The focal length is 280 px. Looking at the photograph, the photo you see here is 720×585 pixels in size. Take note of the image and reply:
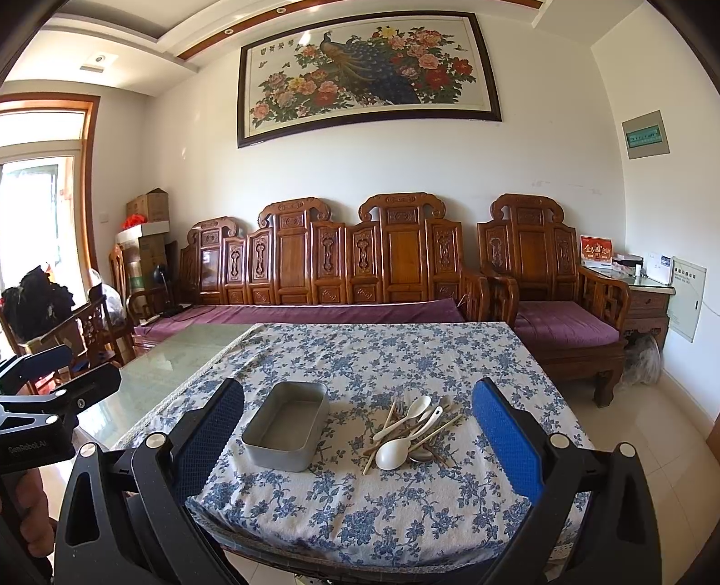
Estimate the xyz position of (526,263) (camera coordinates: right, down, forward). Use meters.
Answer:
(1.010, -0.186, 1.481)

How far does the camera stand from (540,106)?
1285 mm

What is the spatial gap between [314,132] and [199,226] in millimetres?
1141

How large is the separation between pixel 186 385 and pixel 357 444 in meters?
0.524

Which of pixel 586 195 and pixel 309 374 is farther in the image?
pixel 586 195

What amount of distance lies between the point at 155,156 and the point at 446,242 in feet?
8.694

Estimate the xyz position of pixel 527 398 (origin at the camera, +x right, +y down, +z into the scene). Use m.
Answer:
(0.382, 0.236, 0.519)

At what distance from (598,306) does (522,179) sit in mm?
903

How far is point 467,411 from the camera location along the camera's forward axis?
1.701 ft

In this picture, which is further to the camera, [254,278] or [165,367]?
[254,278]

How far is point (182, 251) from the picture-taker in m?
1.979

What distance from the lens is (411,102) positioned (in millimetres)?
1460

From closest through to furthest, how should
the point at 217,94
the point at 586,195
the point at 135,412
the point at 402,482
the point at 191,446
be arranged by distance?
the point at 191,446 → the point at 402,482 → the point at 135,412 → the point at 586,195 → the point at 217,94

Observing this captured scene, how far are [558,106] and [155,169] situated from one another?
11.038ft

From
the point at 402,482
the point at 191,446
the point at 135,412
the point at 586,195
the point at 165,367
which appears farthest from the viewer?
the point at 586,195

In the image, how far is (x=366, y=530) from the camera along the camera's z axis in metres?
0.282

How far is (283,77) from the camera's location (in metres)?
1.532

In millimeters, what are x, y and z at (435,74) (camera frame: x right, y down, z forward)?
(488, -1428, 1366)

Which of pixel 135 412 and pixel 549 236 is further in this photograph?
pixel 549 236

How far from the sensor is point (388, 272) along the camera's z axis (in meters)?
1.659

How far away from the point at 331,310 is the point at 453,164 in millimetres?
1164

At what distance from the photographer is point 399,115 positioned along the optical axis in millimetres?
1503

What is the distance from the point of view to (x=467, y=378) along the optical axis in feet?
2.095
